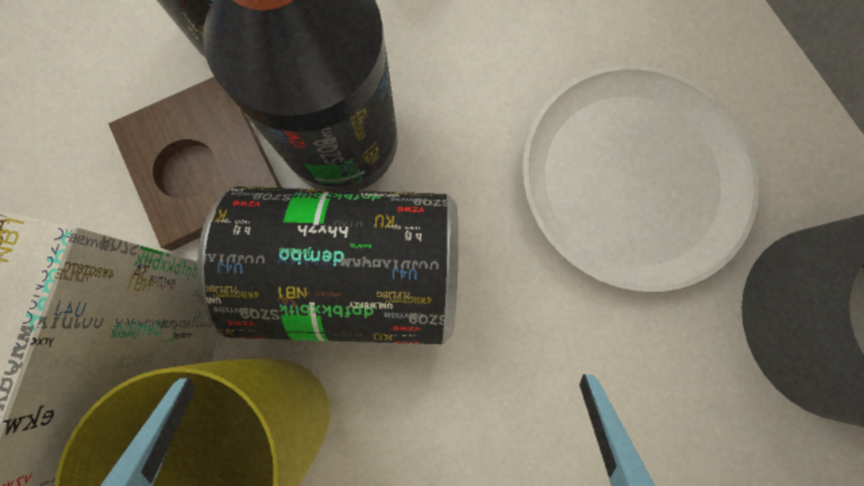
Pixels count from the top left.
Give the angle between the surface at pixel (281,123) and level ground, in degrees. Approximately 90°
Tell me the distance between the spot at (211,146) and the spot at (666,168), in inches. Approximately 10.6 inches
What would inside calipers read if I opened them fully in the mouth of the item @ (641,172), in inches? Approximately 5.2 inches
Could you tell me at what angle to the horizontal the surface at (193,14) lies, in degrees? Approximately 90°
